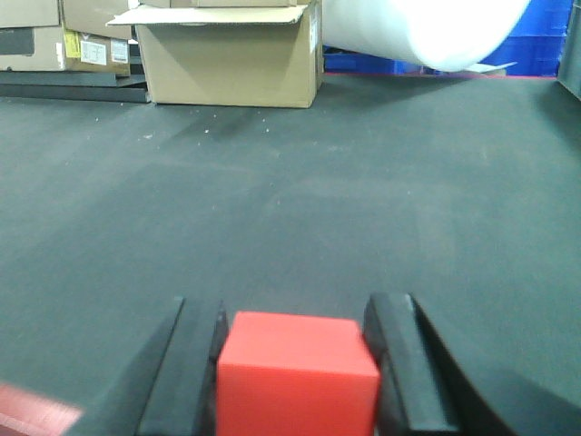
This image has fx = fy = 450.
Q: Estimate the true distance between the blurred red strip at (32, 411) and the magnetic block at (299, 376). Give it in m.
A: about 0.43 m
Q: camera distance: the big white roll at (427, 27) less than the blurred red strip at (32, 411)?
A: no
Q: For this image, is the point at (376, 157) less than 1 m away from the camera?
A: yes
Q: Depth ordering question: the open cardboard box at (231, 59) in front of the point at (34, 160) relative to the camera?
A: no
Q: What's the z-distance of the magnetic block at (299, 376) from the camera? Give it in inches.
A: about 3 in
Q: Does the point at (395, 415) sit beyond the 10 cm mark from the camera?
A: no
